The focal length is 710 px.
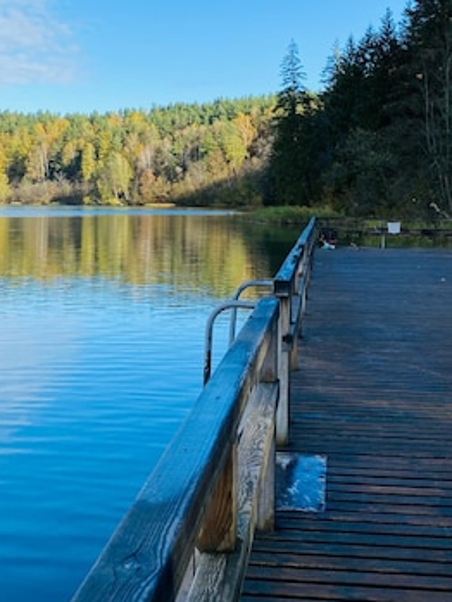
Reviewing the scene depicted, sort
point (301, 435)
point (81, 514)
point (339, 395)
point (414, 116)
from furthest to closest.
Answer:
point (414, 116) → point (81, 514) → point (339, 395) → point (301, 435)

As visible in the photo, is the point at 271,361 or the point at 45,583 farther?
the point at 45,583

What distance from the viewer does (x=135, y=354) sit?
1283cm

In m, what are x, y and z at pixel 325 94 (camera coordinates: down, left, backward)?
(-15.69, -7.54, -52.69)

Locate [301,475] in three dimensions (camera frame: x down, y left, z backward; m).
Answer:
(0.91, -0.40, -3.91)

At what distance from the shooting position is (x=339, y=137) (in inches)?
1902

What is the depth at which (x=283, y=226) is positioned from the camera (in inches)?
1929

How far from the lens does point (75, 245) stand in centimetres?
3524

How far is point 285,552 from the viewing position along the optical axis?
3116mm

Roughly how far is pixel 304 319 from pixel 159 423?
2.25 m

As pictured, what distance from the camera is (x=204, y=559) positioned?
5.43ft

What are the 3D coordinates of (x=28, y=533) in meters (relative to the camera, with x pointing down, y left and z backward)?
(2.04, 1.75, -6.61)

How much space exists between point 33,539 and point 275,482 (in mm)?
3721

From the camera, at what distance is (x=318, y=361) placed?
6.67m

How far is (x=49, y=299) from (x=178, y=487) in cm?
1805

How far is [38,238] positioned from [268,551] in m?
37.9

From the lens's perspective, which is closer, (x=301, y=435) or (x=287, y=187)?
(x=301, y=435)

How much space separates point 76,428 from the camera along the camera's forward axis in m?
9.09

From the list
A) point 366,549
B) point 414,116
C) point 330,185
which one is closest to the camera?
point 366,549

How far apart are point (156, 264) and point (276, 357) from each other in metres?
23.7

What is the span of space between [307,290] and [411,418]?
6290 millimetres

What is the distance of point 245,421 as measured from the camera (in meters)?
2.76

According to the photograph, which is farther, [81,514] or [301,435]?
[81,514]
